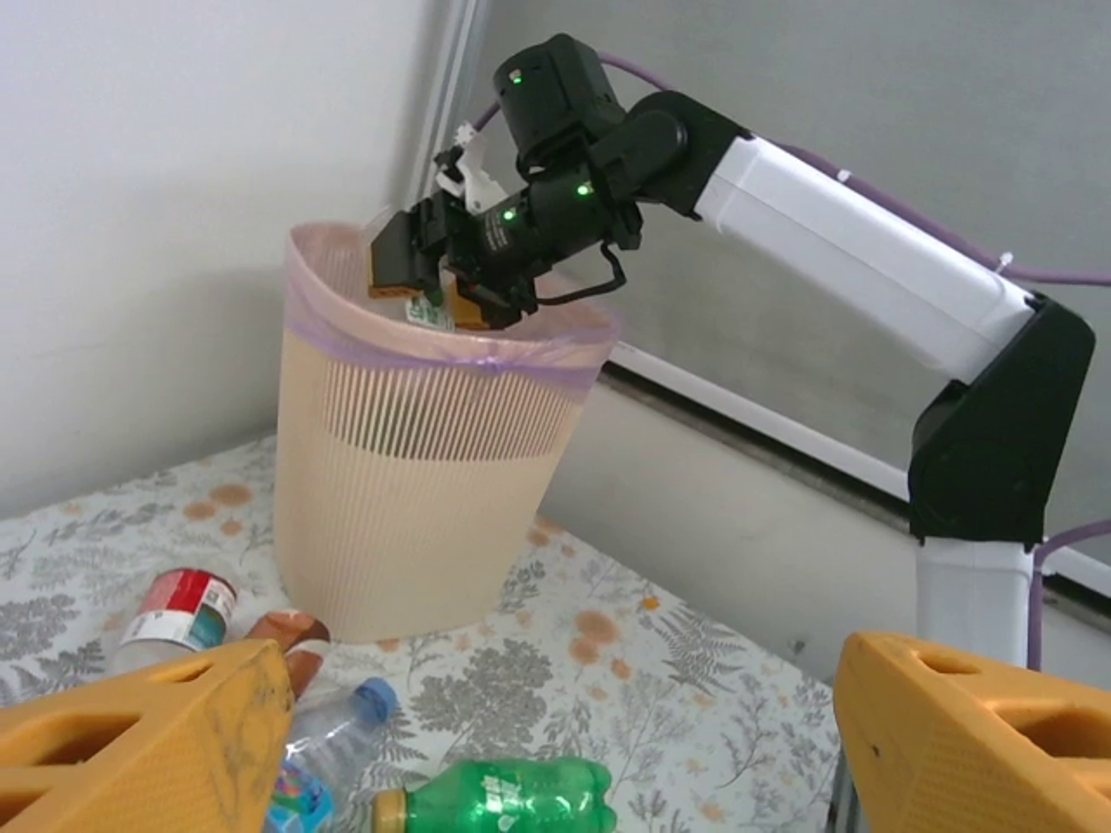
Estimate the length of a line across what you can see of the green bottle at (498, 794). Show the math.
Physical size ≈ 15.0 cm
Endpoints: (377, 794), (603, 794)
Size in pixels = 603 − 377 = 226 px
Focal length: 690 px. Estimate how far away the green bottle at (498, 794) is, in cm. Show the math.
Distance = focal length × physical size / size in pixels = 690 × 15.0 / 226 = 45.8 cm
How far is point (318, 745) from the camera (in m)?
0.448
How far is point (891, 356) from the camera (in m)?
0.722
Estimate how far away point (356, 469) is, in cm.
49.8
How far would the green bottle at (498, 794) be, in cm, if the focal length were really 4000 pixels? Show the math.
Distance = focal length × physical size / size in pixels = 4000 × 15.0 / 226 = 265.5 cm
